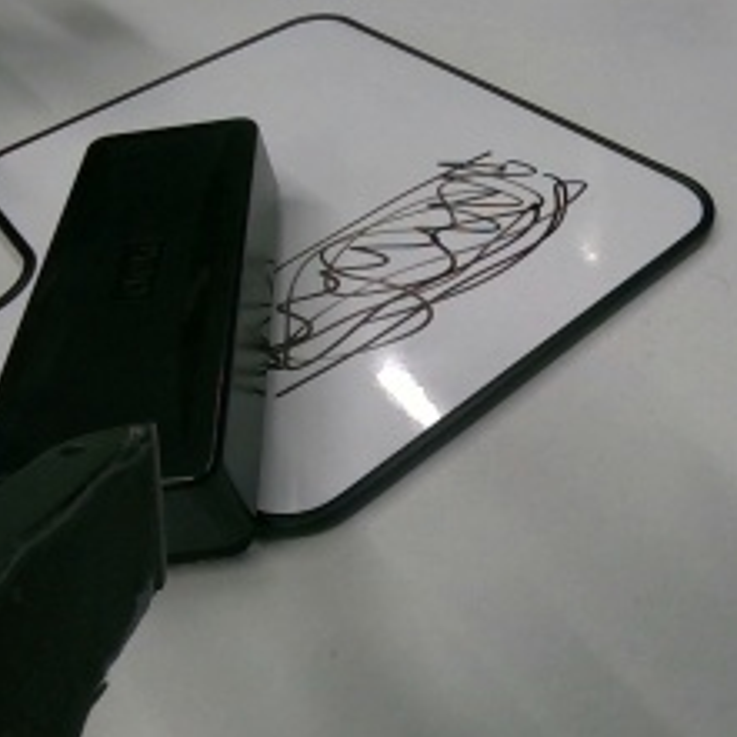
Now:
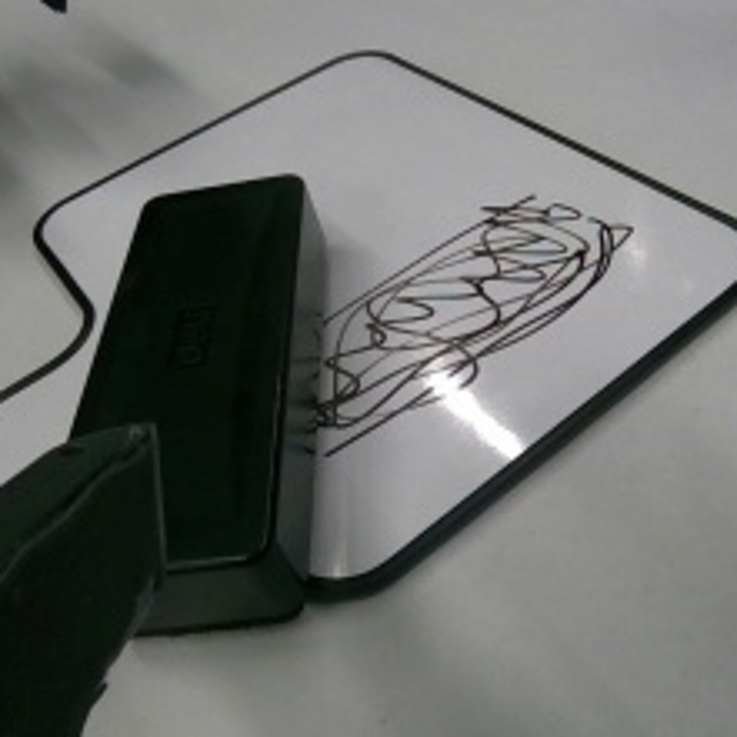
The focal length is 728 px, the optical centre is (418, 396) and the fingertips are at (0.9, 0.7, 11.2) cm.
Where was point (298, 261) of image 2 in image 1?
[250, 202]
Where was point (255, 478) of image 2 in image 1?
[202, 403]
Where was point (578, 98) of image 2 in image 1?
[535, 63]
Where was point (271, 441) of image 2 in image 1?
[219, 377]
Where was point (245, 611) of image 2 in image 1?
[191, 544]
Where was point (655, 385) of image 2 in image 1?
[608, 330]
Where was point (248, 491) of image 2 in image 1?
[194, 418]
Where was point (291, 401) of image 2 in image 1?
[240, 344]
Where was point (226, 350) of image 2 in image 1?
[173, 284]
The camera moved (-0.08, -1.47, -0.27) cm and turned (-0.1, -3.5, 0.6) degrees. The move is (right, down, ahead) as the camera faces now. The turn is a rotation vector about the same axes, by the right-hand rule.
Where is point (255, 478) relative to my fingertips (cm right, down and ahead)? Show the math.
Same point in image 1: (202, 403)
Lens distortion: small
With the camera's turn undone = (202, 403) rotated by (0.1, 3.5, -0.6) degrees = (250, 404)
Disparity in y = 404 − 478 = -74 px
Pixels from centre = 404 − 396 = 8 px
Depth = (focal length × move down − pixels from centre × move ahead) ÷ disparity = (728 × (-1.47) − 8 × (-0.27)) ÷ (-74) = (-1070.16 − (-2.16)) ÷ (-74) = -1068 ÷ (-74) = 14.4 cm
Right of the camera = (x − centre x) × depth ÷ focal length = (255 − 418) × 14.4 ÷ 728 = -3.2 cm
Down from the camera = (y − centre y) × depth ÷ focal length = (478 − 396) × 14.4 ÷ 728 = 1.6 cm
From the fingertips = (right, down, depth) − fingertips = (-3.2, 1.6, 14.4) − (0.9, 0.7, 11.2) = (-4.1, 0.9, 3.2) cm
Between the fingers? no
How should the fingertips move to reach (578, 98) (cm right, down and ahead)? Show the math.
Same point in image 1: (535, 63)
Lens distortion: small
With the camera's turn undone = (535, 63) rotated by (0.1, 3.5, -0.6) degrees = (578, 56)
Disparity in y = 56 − 98 = -42 px
Pixels from centre = 56 − 396 = -340 px
Depth = (focal length × move down − pixels from centre × move ahead) ÷ disparity = (728 × (-1.47) − (-340) × (-0.27)) ÷ (-42) = (-1070.16 − 91.8) ÷ (-42) = -1161.96 ÷ (-42) = 27.7 cm
Right of the camera = (x − centre x) × depth ÷ focal length = (578 − 418) × 27.7 ÷ 728 = 6.1 cm
Down from the camera = (y − centre y) × depth ÷ focal length = (98 − 396) × 27.7 ÷ 728 = -11.3 cm
From the fingertips = (right, down, depth) − fingertips = (6.1, -11.3, 27.7) − (0.9, 0.7, 11.2) = (5.2, -12.0, 16.5) cm
Between the fingers? no
